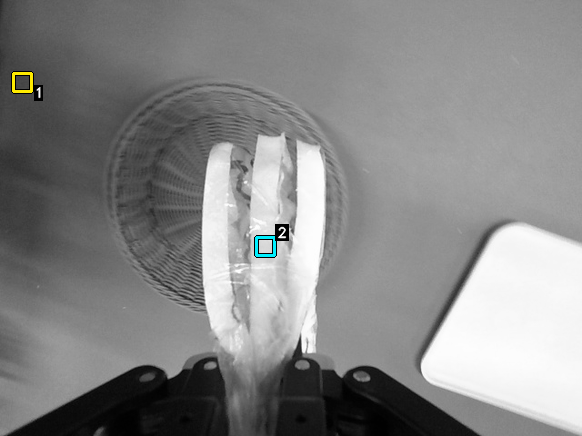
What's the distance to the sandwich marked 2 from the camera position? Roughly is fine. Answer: ~132 mm.
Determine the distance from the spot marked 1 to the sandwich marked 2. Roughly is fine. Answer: ~494 mm.
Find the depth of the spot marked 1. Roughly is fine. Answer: ~446 mm.
